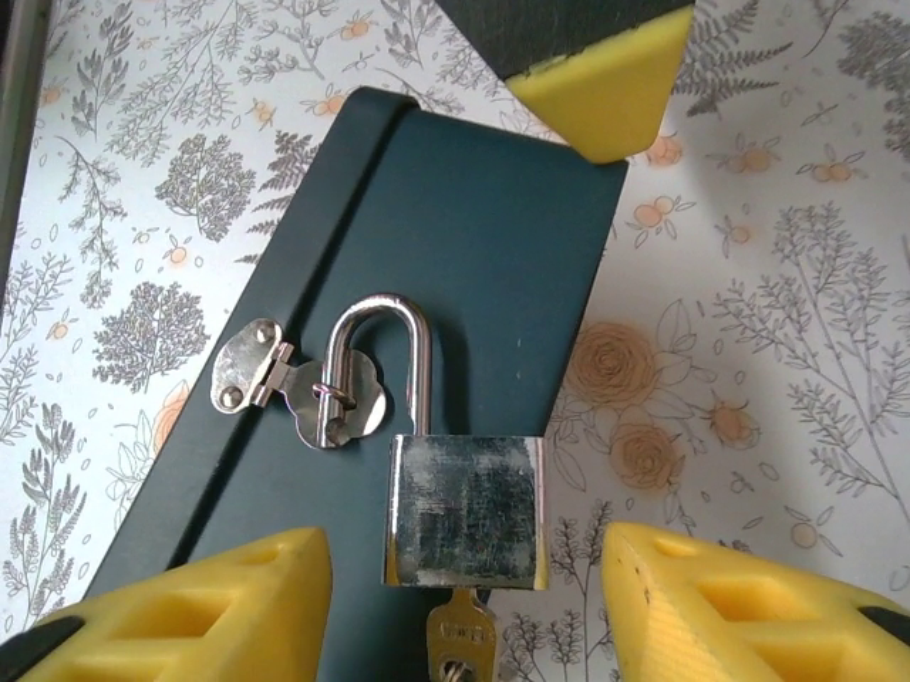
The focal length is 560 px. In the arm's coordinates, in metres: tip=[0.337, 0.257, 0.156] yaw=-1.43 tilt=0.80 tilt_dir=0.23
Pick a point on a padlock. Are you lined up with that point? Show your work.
Padlock: pixel (465, 524)
Spot straight below the gripper: (468, 551)
Gap right in the image ~ 0.000 m
Gap up in the image ~ 0.004 m
Image right, in the arm's axes = (cos(yaw), sin(yaw)) = (cos(-1.43), sin(-1.43)) = (0.140, -0.990)
Image up, in the arm's axes = (-sin(yaw), cos(yaw)) = (0.990, 0.140)
Move = gap right * image right + gap up * image up = 0.000 * (0.140, -0.990) + 0.004 * (0.990, 0.140) = (0.004, 0.001) m
Goal = tip + move = (0.337, 0.257) + (0.004, 0.001) = (0.341, 0.258) m
Length of the move = sqrt(0.004**2 + 0.001**2) = 0.004 m
Lined up (within 0.02 m)? 0.004 < 0.02, so yes
